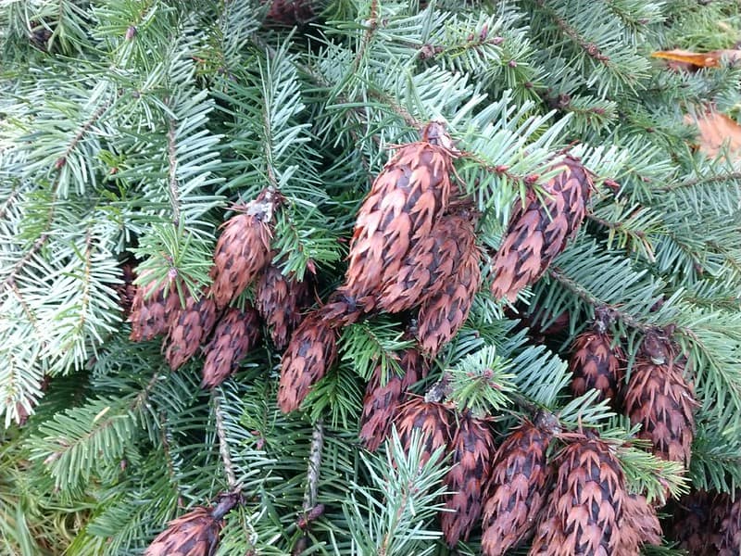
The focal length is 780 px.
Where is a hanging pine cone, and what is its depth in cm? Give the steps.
Pixel: (399, 213)
Opposite edges: (353, 298), (444, 126)
Size in pixels = sqrt((444 - 353)^2 + (298 - 126)^2) = 195 px
True size ≈ 7.2 cm
Depth = focal length * true size / size in pixels = 780 * 7.2 / 195 = 28.8 cm
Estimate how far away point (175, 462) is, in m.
0.39
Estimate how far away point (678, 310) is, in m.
0.39
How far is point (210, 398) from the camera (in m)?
0.40
